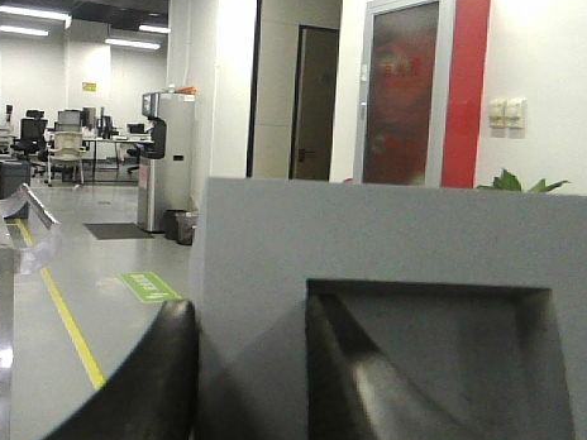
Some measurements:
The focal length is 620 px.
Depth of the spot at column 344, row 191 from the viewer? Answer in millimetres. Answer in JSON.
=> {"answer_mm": 129}
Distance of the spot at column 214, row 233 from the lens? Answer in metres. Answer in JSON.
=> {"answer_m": 0.118}
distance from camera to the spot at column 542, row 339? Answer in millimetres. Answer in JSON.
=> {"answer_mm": 143}
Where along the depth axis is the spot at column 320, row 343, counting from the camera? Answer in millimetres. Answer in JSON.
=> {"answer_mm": 104}
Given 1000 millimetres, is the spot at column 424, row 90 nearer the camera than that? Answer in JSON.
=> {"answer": false}
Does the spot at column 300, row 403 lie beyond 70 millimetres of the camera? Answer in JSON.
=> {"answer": true}
